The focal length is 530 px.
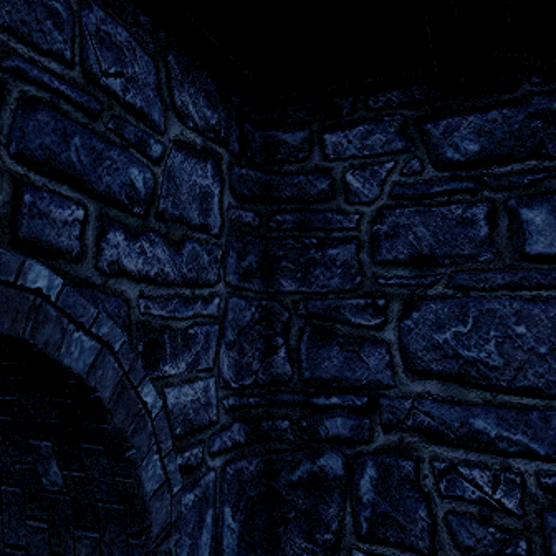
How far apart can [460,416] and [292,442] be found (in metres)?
1.22

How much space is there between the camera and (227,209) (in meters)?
3.83

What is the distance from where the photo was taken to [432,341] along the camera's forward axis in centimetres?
387

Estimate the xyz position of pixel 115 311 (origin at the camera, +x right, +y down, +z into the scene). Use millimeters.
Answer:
(-806, 157, 2587)

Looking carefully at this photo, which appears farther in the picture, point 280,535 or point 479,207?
point 280,535

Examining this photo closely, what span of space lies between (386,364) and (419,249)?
873 mm

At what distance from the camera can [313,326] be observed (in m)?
4.18

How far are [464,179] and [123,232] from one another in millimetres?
2488

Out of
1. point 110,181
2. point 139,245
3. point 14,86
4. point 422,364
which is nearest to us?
point 14,86

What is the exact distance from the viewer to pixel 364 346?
404cm

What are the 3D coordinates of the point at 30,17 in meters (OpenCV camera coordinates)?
(-1.04, -1.10, 2.06)

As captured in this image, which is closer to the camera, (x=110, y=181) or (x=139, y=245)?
(x=110, y=181)

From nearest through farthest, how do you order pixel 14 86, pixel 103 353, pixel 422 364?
1. pixel 14 86
2. pixel 103 353
3. pixel 422 364

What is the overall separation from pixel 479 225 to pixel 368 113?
3.94 ft

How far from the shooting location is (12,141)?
1.98 meters

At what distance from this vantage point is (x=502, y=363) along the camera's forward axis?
372 centimetres

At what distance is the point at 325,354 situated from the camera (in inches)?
163

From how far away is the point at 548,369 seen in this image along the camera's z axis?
3.62 m

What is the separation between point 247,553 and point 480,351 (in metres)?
2.14

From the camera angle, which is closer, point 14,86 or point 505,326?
point 14,86

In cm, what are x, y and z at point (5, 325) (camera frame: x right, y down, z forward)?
(-97, 16, 185)

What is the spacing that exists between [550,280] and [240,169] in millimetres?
2284

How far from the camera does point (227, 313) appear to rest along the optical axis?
149 inches
